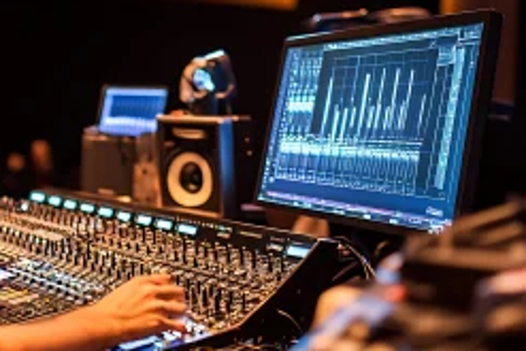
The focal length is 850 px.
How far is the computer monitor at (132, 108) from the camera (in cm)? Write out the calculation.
Edge pixels: (100, 111), (165, 111)
Actual size ≈ 20.3 cm
Size in pixels = 165 − 100 = 65 px
Distance from the camera = focal length × actual size ÷ size in pixels = 850 × 20.3 ÷ 65 = 265.5 cm
